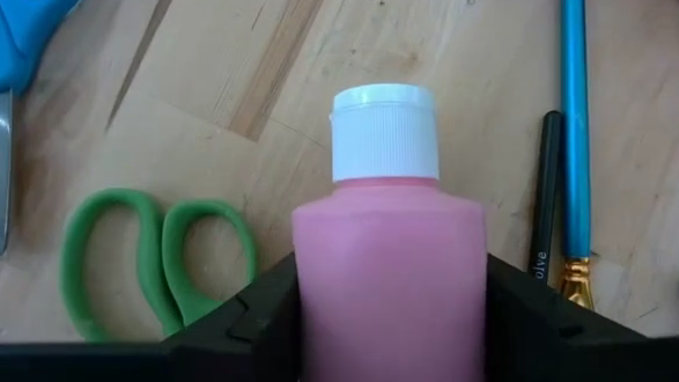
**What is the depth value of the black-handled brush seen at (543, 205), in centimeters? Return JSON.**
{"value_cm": 12.2}

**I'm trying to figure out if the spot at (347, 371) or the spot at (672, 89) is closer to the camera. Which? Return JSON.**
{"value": "spot at (347, 371)"}

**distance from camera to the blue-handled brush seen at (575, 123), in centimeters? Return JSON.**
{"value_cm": 12.2}

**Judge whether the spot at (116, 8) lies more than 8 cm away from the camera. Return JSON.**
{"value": true}

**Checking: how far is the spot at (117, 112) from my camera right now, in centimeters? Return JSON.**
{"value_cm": 11.6}

